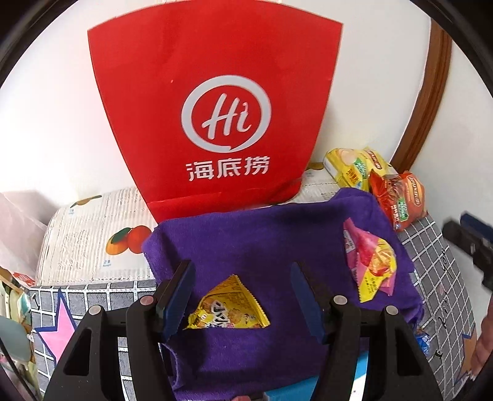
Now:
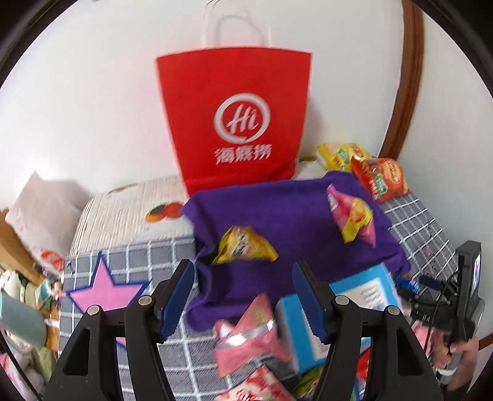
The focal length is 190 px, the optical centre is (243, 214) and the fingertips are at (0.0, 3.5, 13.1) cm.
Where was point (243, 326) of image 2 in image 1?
out of view
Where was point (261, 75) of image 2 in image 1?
[260, 47]
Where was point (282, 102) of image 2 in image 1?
[291, 93]
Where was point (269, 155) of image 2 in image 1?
[266, 170]
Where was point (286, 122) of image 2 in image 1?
[294, 123]
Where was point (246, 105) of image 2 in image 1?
[233, 95]
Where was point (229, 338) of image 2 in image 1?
out of view
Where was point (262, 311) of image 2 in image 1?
out of view
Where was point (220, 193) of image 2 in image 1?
[195, 224]
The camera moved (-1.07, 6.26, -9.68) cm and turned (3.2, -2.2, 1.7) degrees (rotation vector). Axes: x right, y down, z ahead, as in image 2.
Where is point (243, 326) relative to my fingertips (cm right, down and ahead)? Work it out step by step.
Same point in image 1: out of view, so can't triangulate
Depth ≈ 16.3 cm
Right of the camera ≈ 0.0 cm
Down from the camera ≈ 11.0 cm
Offset = (right, down, depth) − fingertips = (0.0, 11.0, 16.3) − (0.0, 3.5, 13.1) = (0.0, 7.5, 3.2) cm
Between the fingers? no
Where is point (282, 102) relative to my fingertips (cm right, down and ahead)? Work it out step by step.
Same point in image 1: (291, 93)
Lens distortion: noticeable, but triangulation still works here
Without the rotation = (291, 93) rotated by (-3.2, 2.2, -1.7) degrees = (294, 105)
Disparity in x = 294 − 282 = 12 px
Pixels from centre = 294 − 243 = 51 px
Depth = (focal length × move right − pixels from centre × move ahead) / disparity = (190 × (-1.07) − 51 × (-9.68)) / 12 = (-203.3 − (-493.68)) / 12 = 290.38 / 12 = 24.2 cm
Right of the camera ≈ 5.8 cm
Down from the camera ≈ -16.6 cm
Offset = (right, down, depth) − fingertips = (5.8, -16.6, 24.2) − (0.0, 3.5, 13.1) = (5.8, -20.1, 11.1) cm
Between the fingers? no
